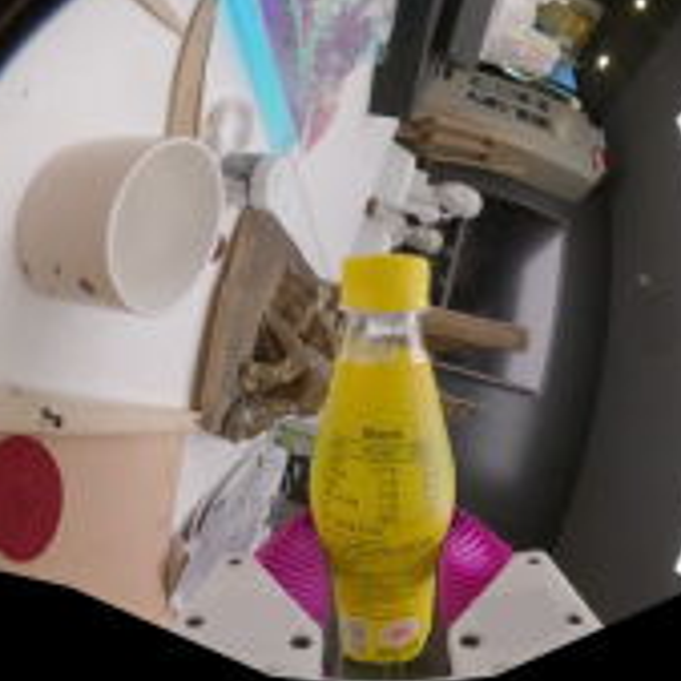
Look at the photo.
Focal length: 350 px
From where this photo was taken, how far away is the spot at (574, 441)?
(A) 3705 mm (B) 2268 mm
(B)
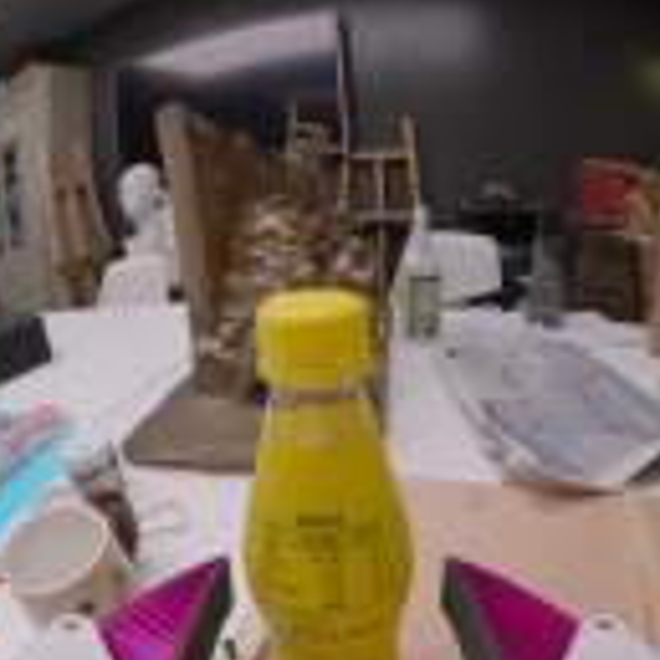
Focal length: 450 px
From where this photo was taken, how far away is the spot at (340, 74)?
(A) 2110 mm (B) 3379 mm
(A)
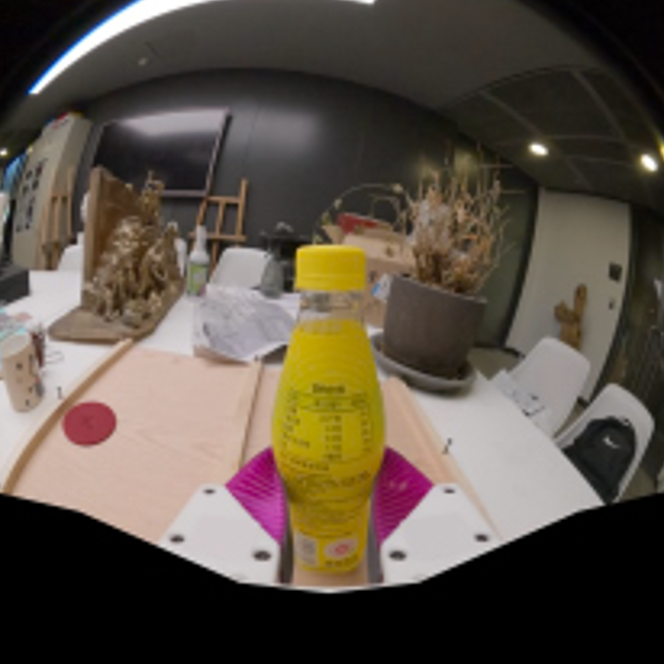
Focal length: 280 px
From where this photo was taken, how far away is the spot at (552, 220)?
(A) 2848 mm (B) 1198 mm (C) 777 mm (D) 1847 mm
(A)
